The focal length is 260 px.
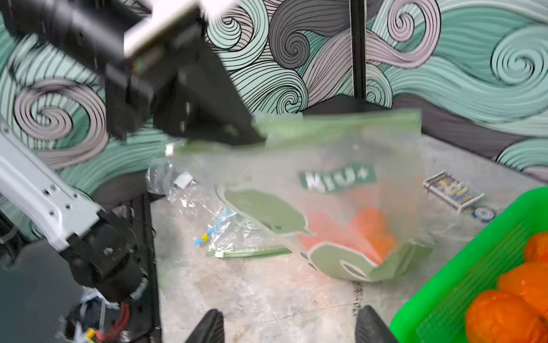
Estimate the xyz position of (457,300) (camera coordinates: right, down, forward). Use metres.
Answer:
(0.222, 0.145, 0.312)

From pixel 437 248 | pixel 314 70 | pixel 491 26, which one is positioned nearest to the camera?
pixel 437 248

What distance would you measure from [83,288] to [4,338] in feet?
0.382

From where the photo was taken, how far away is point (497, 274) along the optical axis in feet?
1.134

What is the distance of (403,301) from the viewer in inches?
14.74

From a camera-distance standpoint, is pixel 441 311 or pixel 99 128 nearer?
pixel 441 311

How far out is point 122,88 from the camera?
0.171 meters

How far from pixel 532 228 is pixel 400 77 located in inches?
20.10

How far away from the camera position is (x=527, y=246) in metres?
0.357

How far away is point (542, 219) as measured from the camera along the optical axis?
1.206 ft

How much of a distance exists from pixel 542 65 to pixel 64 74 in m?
0.940

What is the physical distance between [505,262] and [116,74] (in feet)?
1.594

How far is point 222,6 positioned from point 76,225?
1.213 feet

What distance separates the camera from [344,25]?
0.837 metres

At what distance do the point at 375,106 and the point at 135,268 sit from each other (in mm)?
715

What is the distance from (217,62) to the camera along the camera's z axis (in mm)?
205

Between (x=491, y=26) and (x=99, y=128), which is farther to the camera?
(x=99, y=128)

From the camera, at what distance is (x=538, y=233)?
0.349 m

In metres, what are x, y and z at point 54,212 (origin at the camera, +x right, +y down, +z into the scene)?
(-0.292, 0.051, 0.366)

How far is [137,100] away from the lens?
0.176m

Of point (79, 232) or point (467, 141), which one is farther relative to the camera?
point (467, 141)

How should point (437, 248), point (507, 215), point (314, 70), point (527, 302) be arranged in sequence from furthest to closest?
point (314, 70)
point (437, 248)
point (507, 215)
point (527, 302)

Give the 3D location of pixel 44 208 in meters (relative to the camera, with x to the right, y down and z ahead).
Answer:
(-0.299, 0.045, 0.360)
